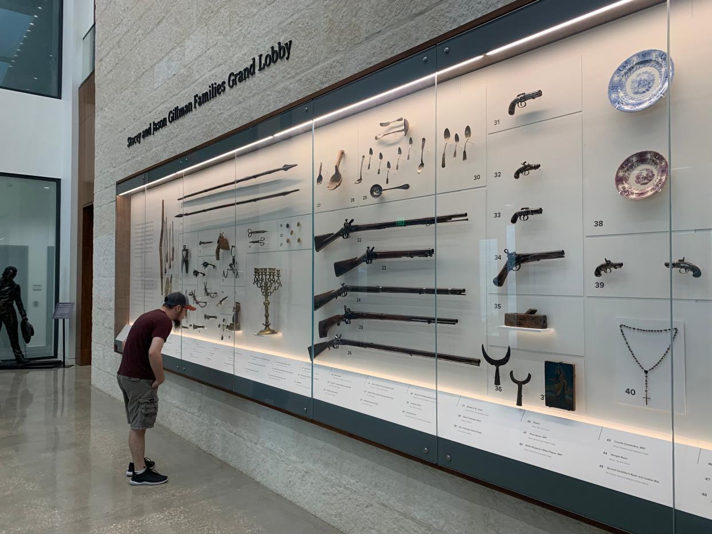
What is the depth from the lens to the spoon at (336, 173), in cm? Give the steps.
Edges: (344, 150), (330, 190)
Physical size parallel to the image plane: about 28.3 cm
Apparent size = sqrt((344 - 330)^2 + (190 - 150)^2) = 42 px
Focal length: about 500 px
Distance from the camera = focal length * physical size / apparent size = 500 * 28.3 / 42 = 336.9 cm
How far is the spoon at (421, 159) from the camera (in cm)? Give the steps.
Edges: (424, 137), (420, 172)
Physical size parallel to the image plane: about 19.9 cm
Apparent size = sqrt((424 - 420)^2 + (172 - 137)^2) = 35 px
Distance from the camera = focal length * physical size / apparent size = 500 * 19.9 / 35 = 284.3 cm
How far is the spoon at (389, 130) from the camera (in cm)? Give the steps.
Edges: (375, 136), (408, 129)
Physical size parallel to the image plane: about 19.8 cm
Apparent size = sqrt((408 - 375)^2 + (136 - 129)^2) = 34 px
Distance from the camera = focal length * physical size / apparent size = 500 * 19.8 / 34 = 291.2 cm
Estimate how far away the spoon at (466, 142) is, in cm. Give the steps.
Edges: (468, 125), (465, 161)
Physical size parallel to the image plane: about 18.4 cm
Apparent size = sqrt((468 - 465)^2 + (161 - 125)^2) = 36 px
Distance from the camera = focal length * physical size / apparent size = 500 * 18.4 / 36 = 255.6 cm
